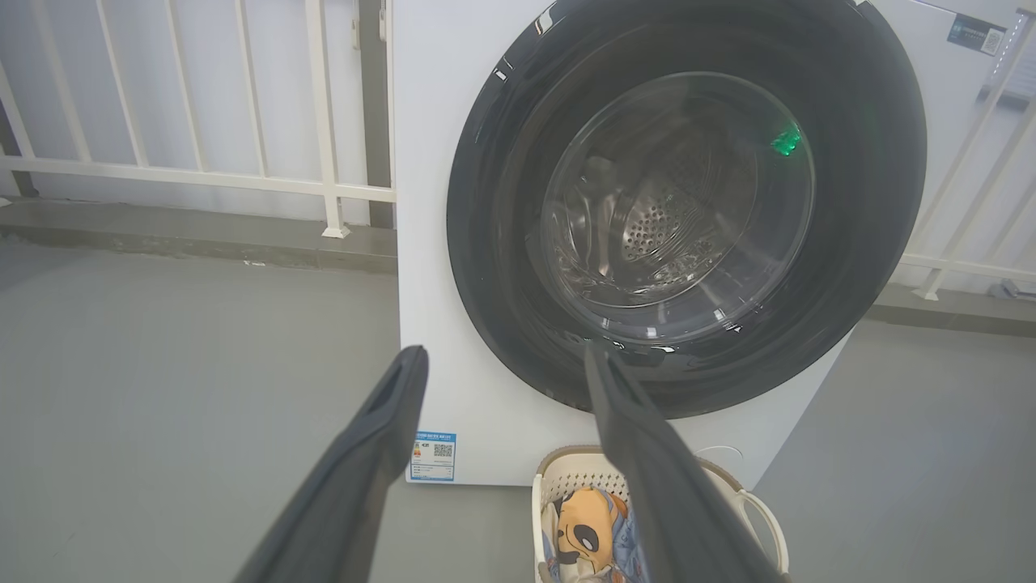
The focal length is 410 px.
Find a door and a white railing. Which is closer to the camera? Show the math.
Door: at (501, 244), depth ~ 41.8 cm
White railing: at (203, 174), depth ~ 111.5 cm
Depths: 41.8 < 111.5
Closer: door
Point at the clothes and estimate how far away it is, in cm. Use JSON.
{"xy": [586, 526], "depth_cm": 51.7}
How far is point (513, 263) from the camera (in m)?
0.436
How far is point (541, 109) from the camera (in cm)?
35.3
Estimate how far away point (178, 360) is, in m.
0.809
